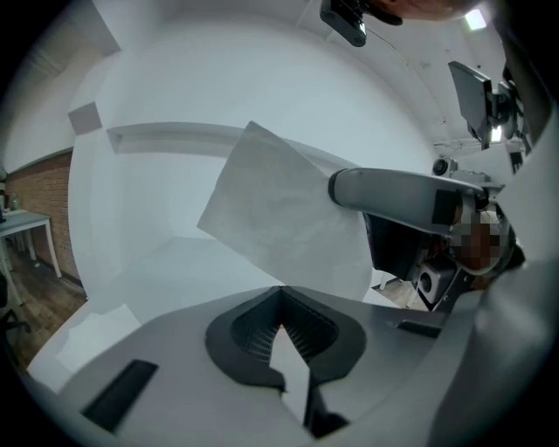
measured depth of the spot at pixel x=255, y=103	67.3 cm.
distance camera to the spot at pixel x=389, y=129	109.9 cm.
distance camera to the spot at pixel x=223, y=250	75.3 cm.
